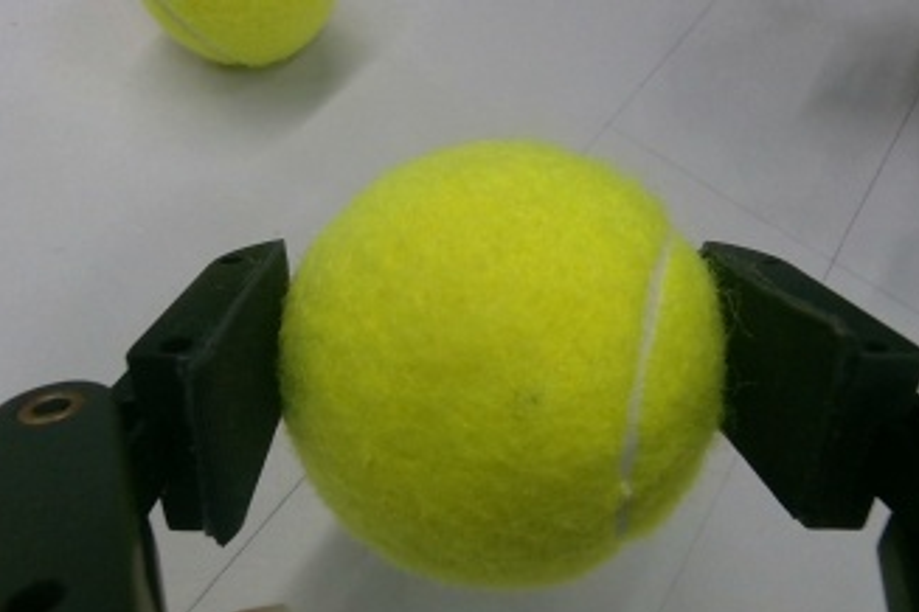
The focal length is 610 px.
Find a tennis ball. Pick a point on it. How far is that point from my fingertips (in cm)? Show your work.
Where the fingertips would meet: at (479, 310), depth ≈ 10.8 cm
Tennis ball: at (504, 341), depth ≈ 6.0 cm
Forward = object depth - fingertip depth = 6.0 - 10.8 = -4.8 cm
Right of the fingertips ≈ 0.0 cm
Down from the fingertips ≈ 0.5 cm
Distance = √(forward² + right² + down²) = √((-4.8)² + 0.0² + 0.5²) = 4.8 cm
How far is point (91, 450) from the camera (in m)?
0.065
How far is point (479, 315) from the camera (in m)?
0.060
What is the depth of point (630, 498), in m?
0.066
